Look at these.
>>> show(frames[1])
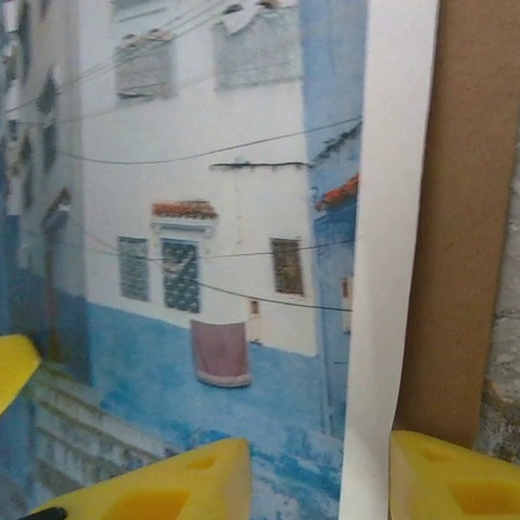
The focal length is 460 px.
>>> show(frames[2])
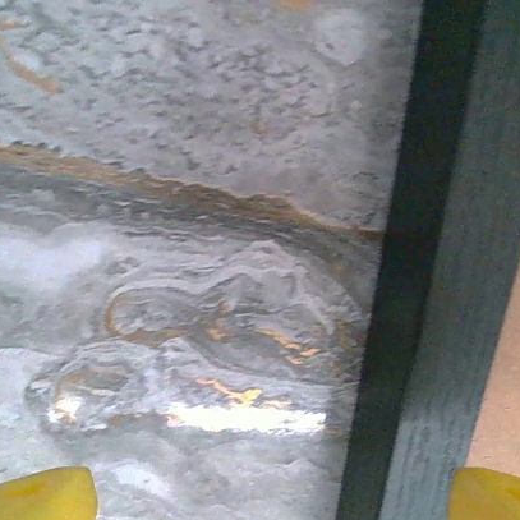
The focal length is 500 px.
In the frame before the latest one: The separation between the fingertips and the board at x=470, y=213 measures 6 centimetres.
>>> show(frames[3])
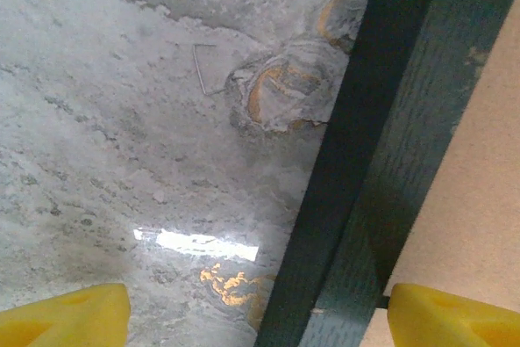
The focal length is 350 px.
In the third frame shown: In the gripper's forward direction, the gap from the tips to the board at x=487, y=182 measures 3 centimetres.
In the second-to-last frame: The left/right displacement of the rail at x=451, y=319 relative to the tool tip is 4 centimetres right.
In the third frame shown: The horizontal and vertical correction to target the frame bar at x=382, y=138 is 3 centimetres right and 5 centimetres up.
